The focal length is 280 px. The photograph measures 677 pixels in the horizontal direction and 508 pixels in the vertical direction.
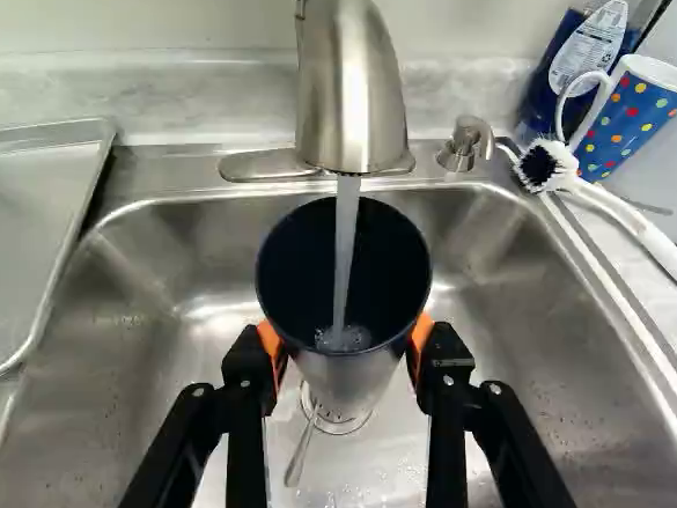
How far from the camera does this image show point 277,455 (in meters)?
0.364

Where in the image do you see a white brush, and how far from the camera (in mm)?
(547, 163), 340 mm

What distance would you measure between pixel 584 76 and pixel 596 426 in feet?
1.293

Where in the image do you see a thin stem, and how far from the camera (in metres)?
(300, 455), 0.366 metres

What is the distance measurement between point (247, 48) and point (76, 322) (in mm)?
355

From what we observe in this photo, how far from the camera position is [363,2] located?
0.128m

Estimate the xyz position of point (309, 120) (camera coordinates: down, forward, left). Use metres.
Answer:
(-0.055, 0.115, 0.012)

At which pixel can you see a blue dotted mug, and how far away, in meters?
(634, 117), 0.298 meters

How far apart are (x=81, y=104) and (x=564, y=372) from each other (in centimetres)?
67.4

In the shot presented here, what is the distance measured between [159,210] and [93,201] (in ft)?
0.218

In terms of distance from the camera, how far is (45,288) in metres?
0.240

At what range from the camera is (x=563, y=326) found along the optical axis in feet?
1.049

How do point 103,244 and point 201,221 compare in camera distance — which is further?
point 201,221

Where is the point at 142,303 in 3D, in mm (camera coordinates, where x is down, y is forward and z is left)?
(63, 351, 247)

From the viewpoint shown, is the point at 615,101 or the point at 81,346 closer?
the point at 81,346

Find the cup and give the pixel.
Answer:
(348, 382)

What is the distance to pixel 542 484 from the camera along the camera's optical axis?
8.1cm

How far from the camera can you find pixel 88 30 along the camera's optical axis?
0.310 metres

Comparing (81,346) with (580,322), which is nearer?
(81,346)

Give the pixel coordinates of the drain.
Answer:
[338, 422]

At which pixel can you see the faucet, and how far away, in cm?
(351, 88), 11.3 cm

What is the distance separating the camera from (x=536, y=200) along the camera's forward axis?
0.366 metres

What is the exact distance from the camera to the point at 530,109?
0.409 m
